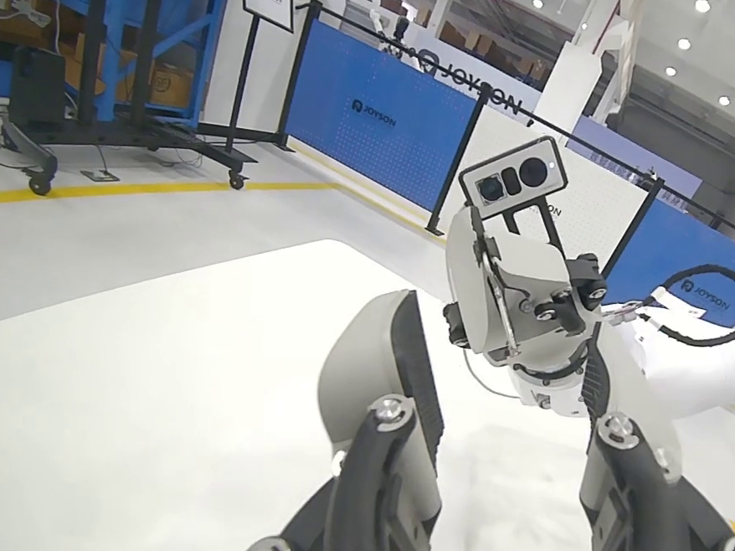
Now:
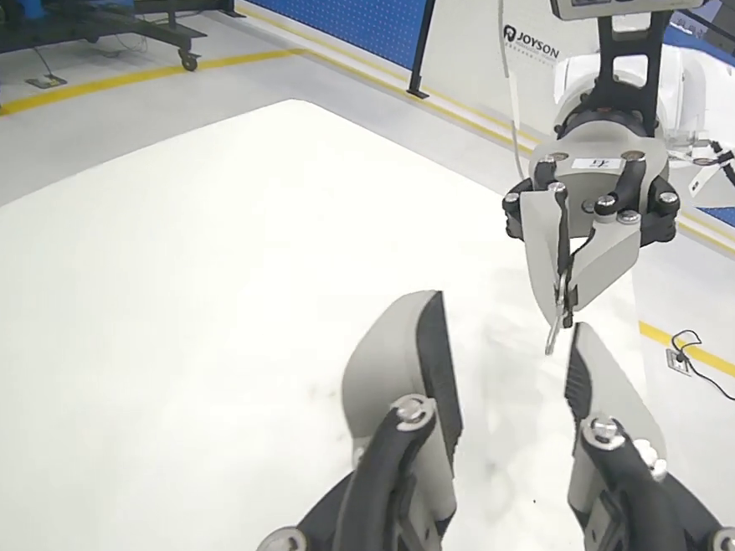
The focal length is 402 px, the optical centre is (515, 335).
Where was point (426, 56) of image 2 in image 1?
[446, 203]
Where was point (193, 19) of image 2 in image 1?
[248, 147]
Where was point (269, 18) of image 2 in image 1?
[315, 156]
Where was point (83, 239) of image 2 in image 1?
[116, 356]
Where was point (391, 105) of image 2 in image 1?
[409, 239]
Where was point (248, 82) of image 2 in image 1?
[285, 205]
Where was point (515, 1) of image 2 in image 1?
hidden
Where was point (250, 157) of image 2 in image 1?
[282, 292]
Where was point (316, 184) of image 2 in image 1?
[336, 321]
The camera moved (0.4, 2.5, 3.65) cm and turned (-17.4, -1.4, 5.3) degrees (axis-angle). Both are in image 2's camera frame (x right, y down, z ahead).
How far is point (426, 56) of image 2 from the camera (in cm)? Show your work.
In image 1: (446, 203)
Lens distortion: too large to triangulate
Depth ≈ 299.6 cm
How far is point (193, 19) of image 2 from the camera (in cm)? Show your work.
In image 1: (248, 147)
Lens distortion: too large to triangulate
Depth ≈ 254.3 cm
